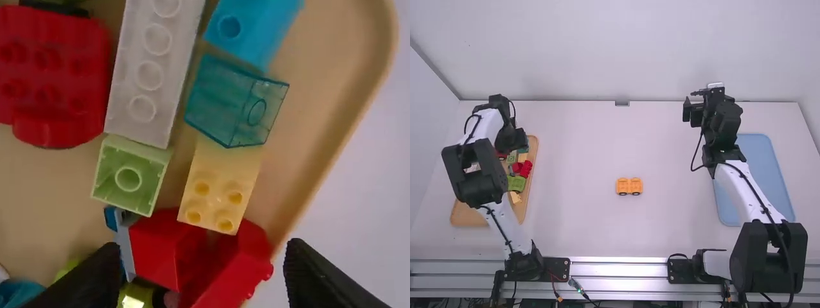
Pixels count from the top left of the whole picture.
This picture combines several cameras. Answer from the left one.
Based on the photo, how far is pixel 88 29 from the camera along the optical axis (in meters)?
0.121

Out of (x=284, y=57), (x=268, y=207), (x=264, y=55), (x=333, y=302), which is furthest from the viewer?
(x=268, y=207)

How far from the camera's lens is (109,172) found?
139 mm

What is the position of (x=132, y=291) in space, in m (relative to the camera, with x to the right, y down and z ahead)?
(-0.044, 0.083, 0.170)

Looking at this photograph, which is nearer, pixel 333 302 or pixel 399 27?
pixel 333 302

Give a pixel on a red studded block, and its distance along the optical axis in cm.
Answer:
[50, 70], 12.4 cm

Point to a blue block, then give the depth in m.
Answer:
[251, 19], 0.104 m

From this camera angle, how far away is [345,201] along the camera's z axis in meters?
0.161

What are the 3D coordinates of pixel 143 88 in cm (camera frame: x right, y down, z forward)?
(-2.8, -3.0, 13.1)

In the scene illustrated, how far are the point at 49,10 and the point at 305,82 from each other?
0.119 metres

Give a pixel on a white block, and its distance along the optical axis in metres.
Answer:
(154, 55), 0.125 metres

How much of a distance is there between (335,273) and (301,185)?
0.091 m

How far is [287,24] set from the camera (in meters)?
0.111

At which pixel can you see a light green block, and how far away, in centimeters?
(130, 176), 14.0 centimeters

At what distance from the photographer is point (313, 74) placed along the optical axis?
13.7 centimetres

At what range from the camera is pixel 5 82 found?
0.421 feet

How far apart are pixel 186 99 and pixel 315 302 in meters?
0.104

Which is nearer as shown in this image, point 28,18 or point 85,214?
point 28,18

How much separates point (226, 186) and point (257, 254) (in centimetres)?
3.8

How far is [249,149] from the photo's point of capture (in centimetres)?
14.2

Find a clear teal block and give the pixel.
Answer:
[234,102]

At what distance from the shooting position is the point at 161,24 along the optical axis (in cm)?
12.0

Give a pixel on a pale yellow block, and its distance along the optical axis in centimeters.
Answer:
(221, 187), 14.1 centimeters
